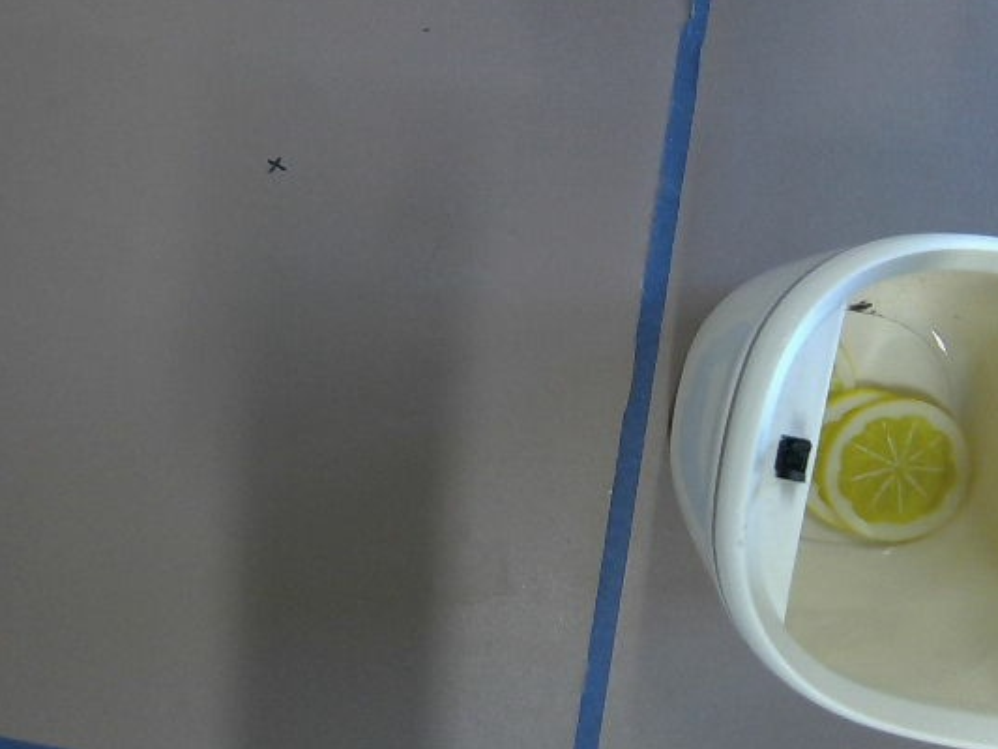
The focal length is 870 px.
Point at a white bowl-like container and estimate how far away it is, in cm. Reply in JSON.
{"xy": [937, 637], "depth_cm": 30.3}
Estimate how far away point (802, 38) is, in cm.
35.1
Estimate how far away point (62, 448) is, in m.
0.381
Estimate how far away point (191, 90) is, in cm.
37.0
